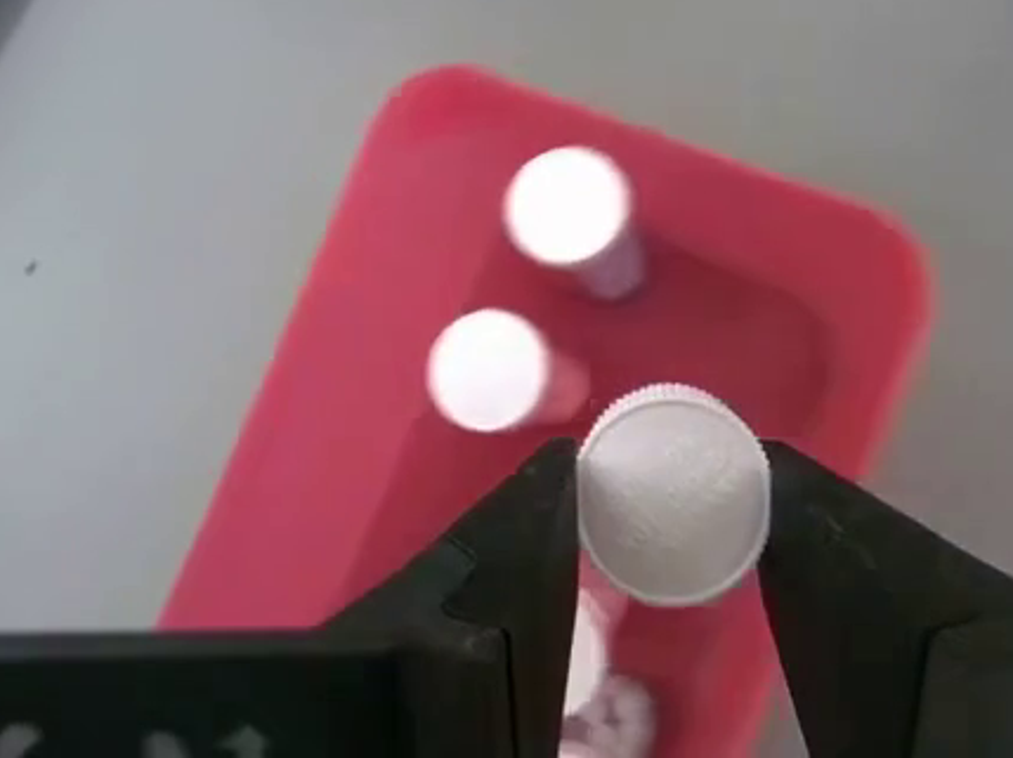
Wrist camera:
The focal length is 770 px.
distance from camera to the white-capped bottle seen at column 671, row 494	9.1 cm.
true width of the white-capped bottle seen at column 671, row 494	2.3 cm.
